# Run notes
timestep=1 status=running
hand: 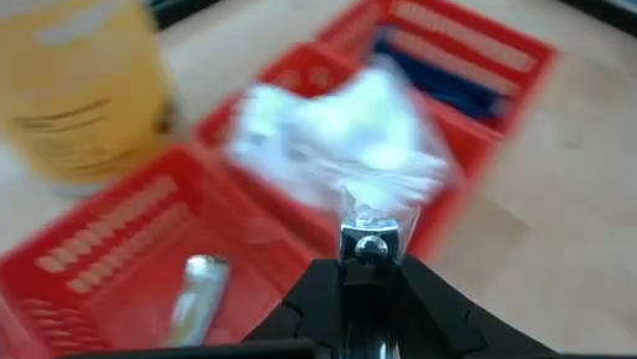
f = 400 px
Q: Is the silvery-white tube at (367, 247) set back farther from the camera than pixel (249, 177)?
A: No
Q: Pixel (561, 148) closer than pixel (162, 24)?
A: Yes
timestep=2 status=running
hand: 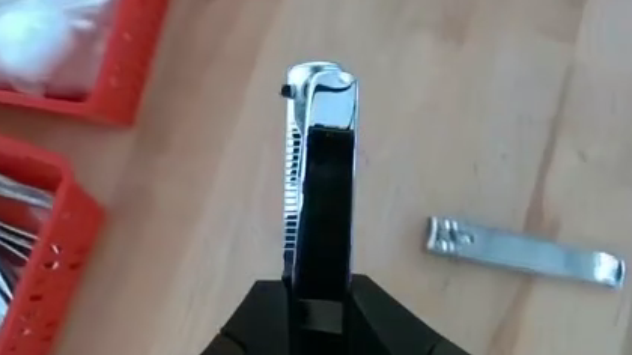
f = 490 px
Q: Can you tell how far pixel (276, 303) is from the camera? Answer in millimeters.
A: 86 millimetres
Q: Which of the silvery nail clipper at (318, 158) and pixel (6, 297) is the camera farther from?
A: Pixel (6, 297)
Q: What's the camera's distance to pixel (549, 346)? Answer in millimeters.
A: 208 millimetres
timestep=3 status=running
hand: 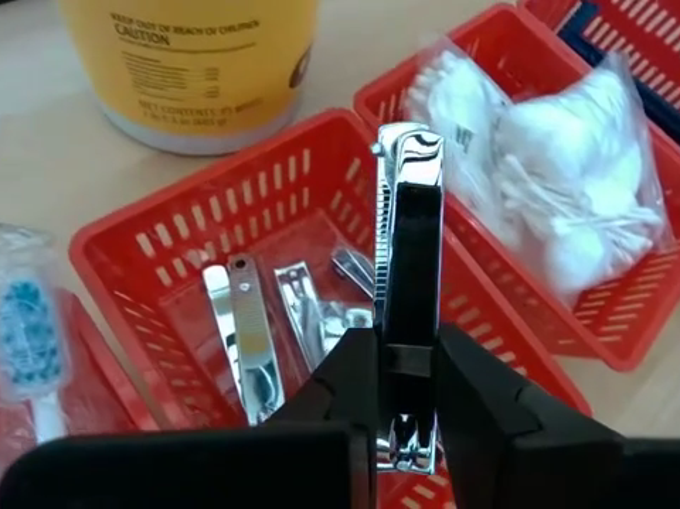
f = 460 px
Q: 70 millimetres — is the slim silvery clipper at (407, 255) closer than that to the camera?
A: No
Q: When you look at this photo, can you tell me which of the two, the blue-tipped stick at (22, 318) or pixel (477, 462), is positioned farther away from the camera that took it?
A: The blue-tipped stick at (22, 318)
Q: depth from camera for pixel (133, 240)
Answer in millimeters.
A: 164 millimetres
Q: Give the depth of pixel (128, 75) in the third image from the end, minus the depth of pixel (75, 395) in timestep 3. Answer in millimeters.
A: 89 millimetres
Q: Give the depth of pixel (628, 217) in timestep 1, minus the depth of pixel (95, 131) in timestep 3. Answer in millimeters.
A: 51 millimetres
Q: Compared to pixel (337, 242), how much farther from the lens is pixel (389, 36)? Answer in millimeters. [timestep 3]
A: 63 millimetres
